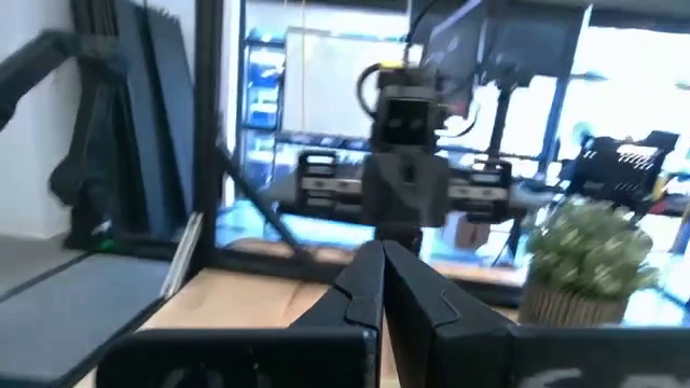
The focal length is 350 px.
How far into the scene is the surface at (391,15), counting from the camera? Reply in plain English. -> The surface at (391,15) has a depth from the camera of 9.7 feet.
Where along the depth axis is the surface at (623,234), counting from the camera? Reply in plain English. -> From the look of it, the surface at (623,234) is 1.6 feet from the camera.
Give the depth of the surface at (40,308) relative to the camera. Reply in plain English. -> The camera is separated from the surface at (40,308) by 1.6 feet.
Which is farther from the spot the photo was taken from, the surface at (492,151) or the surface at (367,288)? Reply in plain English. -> Of the surface at (492,151) and the surface at (367,288), the one sitting further away is the surface at (492,151).
